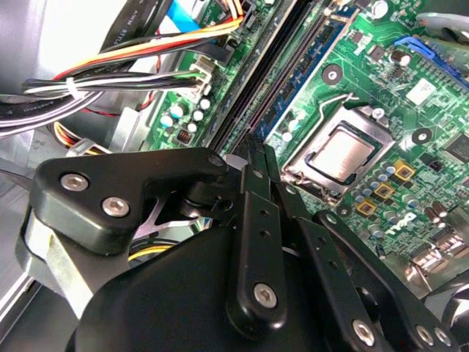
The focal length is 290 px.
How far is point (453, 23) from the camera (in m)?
0.111
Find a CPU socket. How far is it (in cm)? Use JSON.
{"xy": [338, 154], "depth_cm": 19.2}
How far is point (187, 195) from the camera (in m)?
0.111
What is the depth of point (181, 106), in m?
0.179
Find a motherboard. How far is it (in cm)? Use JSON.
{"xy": [355, 93], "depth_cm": 17.5}
